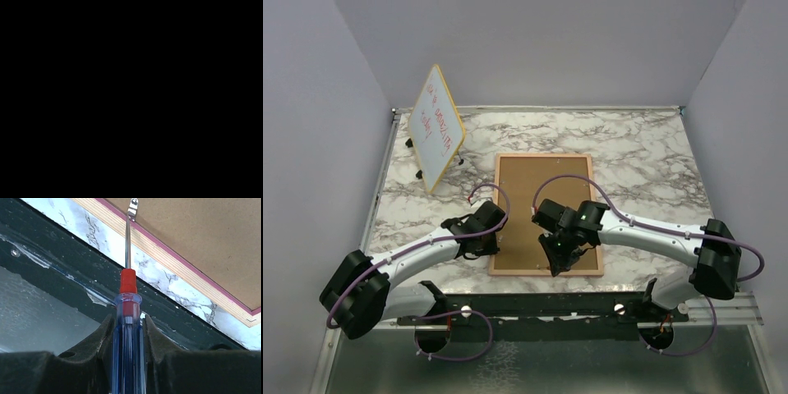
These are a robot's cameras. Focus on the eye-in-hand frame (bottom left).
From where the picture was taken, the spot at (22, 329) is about 423mm away.
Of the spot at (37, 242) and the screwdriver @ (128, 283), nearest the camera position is the screwdriver @ (128, 283).
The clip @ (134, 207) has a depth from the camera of 167mm.
